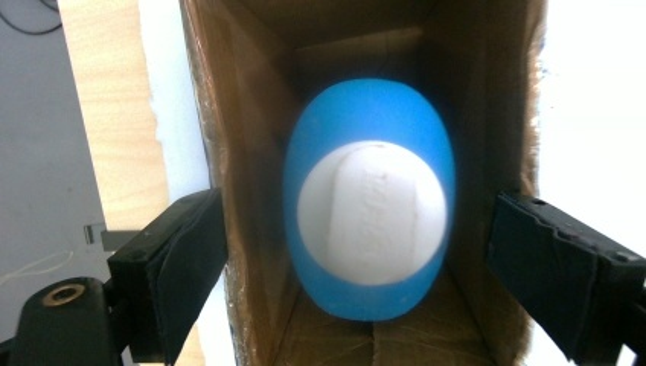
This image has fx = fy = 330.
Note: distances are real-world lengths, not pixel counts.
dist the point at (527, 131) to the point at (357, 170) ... 4.3 centimetres
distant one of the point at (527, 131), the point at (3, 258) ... the point at (3, 258)
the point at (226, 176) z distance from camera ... 9.8 centimetres
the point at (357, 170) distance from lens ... 7.7 centimetres
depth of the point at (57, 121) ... 102.4 centimetres
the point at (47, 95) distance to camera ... 101.4 centimetres
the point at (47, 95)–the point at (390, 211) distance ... 130.7 centimetres
